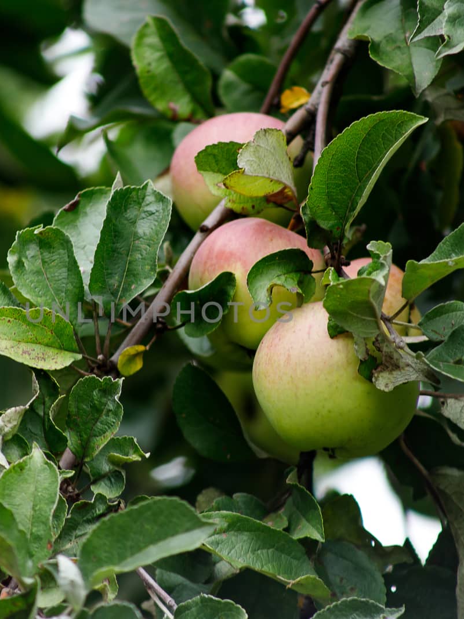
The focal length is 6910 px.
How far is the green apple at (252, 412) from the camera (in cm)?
302.9
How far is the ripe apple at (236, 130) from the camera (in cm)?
298.1
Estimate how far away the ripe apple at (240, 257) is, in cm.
292.0
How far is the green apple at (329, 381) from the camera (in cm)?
287.8
